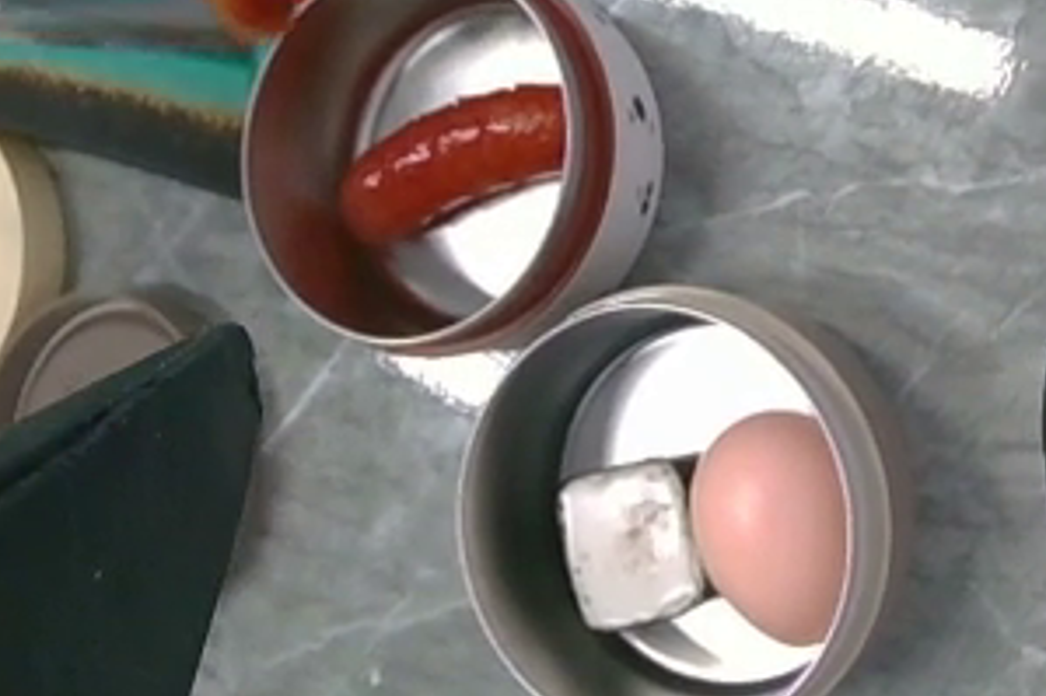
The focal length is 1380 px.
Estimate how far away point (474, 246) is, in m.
0.423
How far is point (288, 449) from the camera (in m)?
0.455
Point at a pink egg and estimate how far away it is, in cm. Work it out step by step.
Position in the image: (771, 487)
Endpoints: (757, 418), (785, 640)
Span in the image = √((785 - 757)² + (640 - 418)²) = 224 px
Physical span ≈ 5.5 cm
Distance = focal length × physical span / span in the image = 1380 × 5.5 / 224 = 33.9 cm
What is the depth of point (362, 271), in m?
0.418
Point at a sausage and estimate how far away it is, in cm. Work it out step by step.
Position in the image: (474, 148)
Endpoints: (435, 114), (473, 204)
Span in the image = √((473 - 435)² + (204 - 114)²) = 98 px
Physical span ≈ 2.8 cm
Distance = focal length × physical span / span in the image = 1380 × 2.8 / 98 = 39.4 cm
